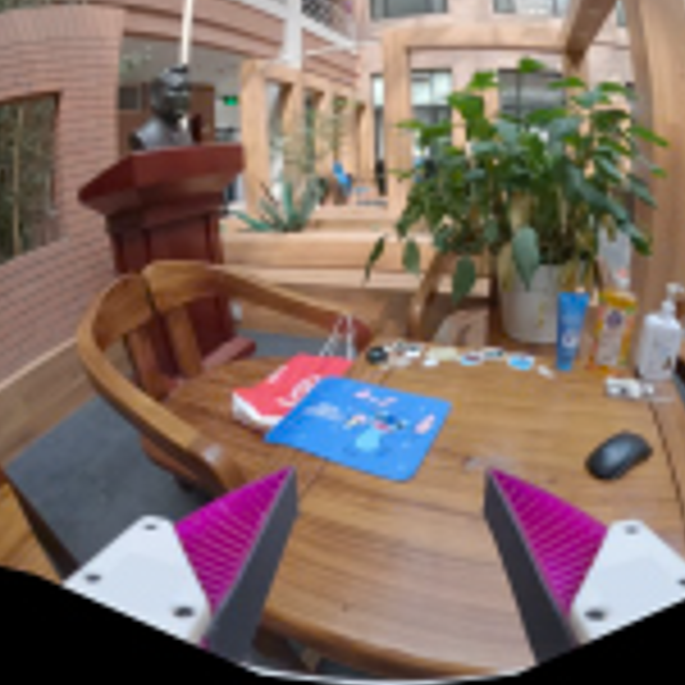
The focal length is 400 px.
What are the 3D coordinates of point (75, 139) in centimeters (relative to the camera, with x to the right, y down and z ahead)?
(-138.7, -97.9, 144.6)

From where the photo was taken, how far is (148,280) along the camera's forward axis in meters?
1.034

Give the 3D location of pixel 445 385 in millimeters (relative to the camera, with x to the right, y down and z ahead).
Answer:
(188, 81, 720)

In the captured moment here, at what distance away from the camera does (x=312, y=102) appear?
20.117 feet

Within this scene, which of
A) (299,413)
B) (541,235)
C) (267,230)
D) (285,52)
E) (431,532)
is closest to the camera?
(431,532)

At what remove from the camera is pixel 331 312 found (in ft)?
3.625

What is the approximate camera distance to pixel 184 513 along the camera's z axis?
1.178 meters

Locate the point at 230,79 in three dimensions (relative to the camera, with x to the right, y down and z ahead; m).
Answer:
(-2.384, -5.115, 6.426)

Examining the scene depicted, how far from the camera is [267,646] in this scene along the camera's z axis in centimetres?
45.0

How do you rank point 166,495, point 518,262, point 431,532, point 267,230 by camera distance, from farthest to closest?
point 267,230 → point 166,495 → point 518,262 → point 431,532

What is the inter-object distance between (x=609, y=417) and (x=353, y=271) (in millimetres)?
1850

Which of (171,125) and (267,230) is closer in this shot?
(171,125)

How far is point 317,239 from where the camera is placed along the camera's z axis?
7.953ft

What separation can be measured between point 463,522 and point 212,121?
7780 mm

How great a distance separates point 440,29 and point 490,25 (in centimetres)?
61.7

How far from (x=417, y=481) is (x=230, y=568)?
454 millimetres

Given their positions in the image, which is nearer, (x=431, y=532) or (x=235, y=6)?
(x=431, y=532)

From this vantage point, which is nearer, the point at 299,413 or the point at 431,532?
the point at 431,532

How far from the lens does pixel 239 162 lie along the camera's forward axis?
5.552 ft

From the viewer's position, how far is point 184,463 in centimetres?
64.7

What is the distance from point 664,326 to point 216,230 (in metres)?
1.807

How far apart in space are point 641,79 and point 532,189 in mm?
1039

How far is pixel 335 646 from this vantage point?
31.2cm
